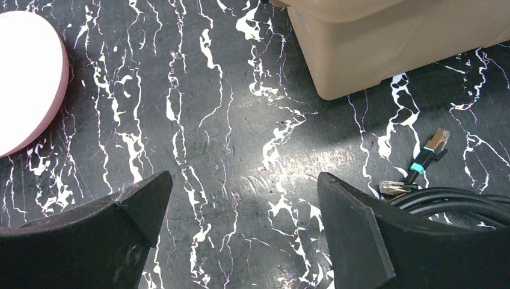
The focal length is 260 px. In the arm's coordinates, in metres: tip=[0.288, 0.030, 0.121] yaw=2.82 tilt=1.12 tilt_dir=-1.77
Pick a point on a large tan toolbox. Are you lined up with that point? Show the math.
Large tan toolbox: pixel (368, 39)
Spot straight below the gripper: (272, 190)
Gap right in the picture ≈ 0.077 m
Gap up in the picture ≈ 0.081 m
Picture right, in the arm's axes = (cos(yaw), sin(yaw)) = (cos(2.82), sin(2.82)) = (-0.949, 0.316)
Picture up, in the arm's axes = (-sin(yaw), cos(yaw)) = (-0.316, -0.949)
Move = gap right * picture right + gap up * picture up = 0.077 * (-0.949, 0.316) + 0.081 * (-0.316, -0.949) = (-0.099, -0.053) m
Target = tip + move = (0.288, 0.030) + (-0.099, -0.053) = (0.189, -0.023) m
Distance to move = sqrt((-0.099)^2 + (-0.053)^2) = 0.112 m
Lined up (within 0.02 m)? 0.112 >= 0.02, so no
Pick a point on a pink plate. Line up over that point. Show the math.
Pink plate: pixel (34, 66)
Spot straight below the gripper: (272, 190)
Gap right in the picture ≈ -0.309 m
Gap up in the picture ≈ 0.166 m
Picture right, in the arm's axes = (cos(yaw), sin(yaw)) = (cos(2.82), sin(2.82)) = (-0.949, 0.316)
Picture up, in the arm's axes = (-sin(yaw), cos(yaw)) = (-0.316, -0.949)
Move = gap right * picture right + gap up * picture up = -0.309 * (-0.949, 0.316) + 0.166 * (-0.316, -0.949) = (0.241, -0.255) m
Target = tip + move = (0.288, 0.030) + (0.241, -0.255) = (0.529, -0.225) m
Distance to move = sqrt(0.241^2 + (-0.255)^2) = 0.351 m
Lined up before the move (within 0.02 m)? 0.351 >= 0.02, so no
